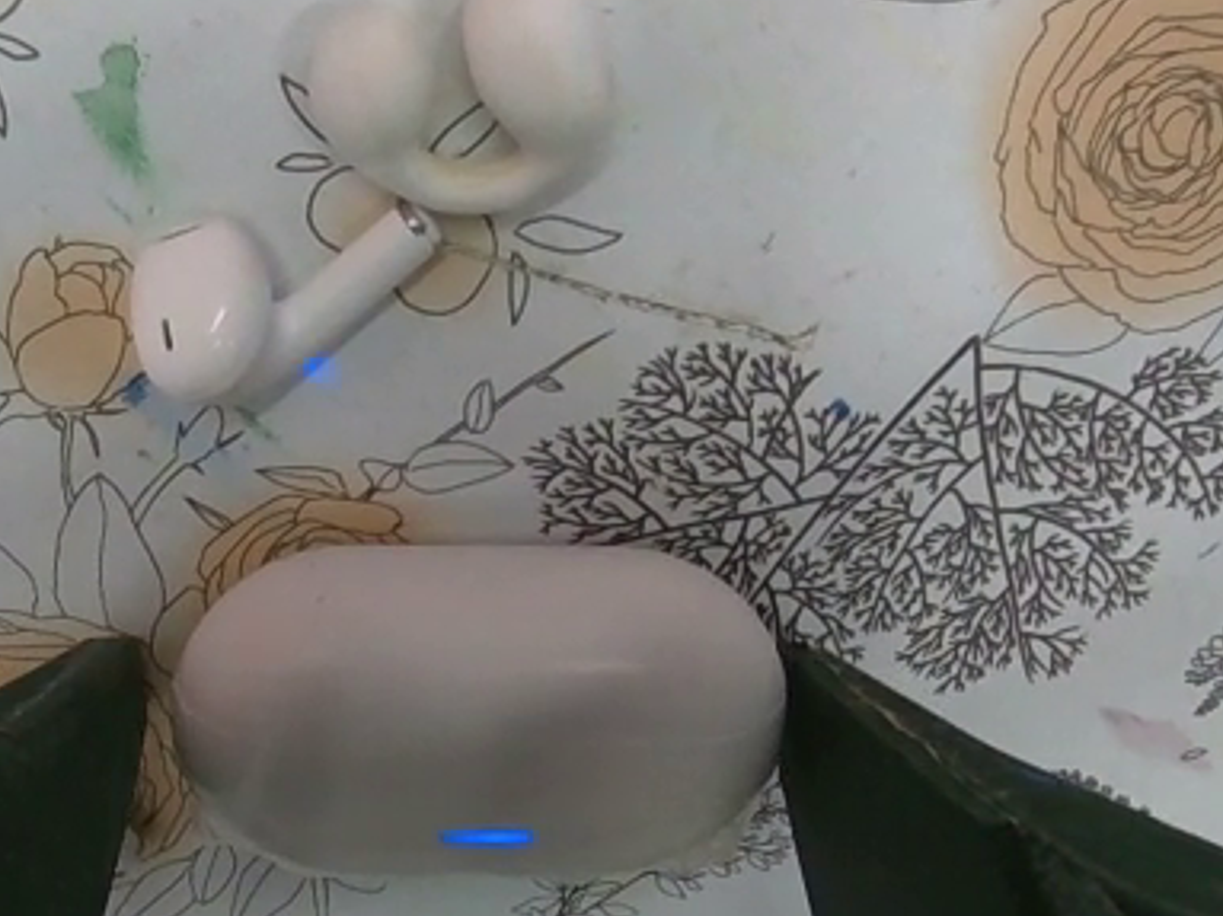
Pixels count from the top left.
### Determine the distance from the earbud @ (534, 33) to the charging case @ (391, 710). Reply in plain English.
Looks like 0.07 m.

### Estimate the charging case @ (391, 710)'s real width, not how big it looks in the image. Reply in plain English.
I'd estimate 0.04 m.

### I need the length of the charging case @ (391, 710). Reply in plain English.
About 0.06 m.

### Checking: how far is the earbud @ (534, 33) from my camera right now? Reply in plain English.
Its depth is about 0.11 m.

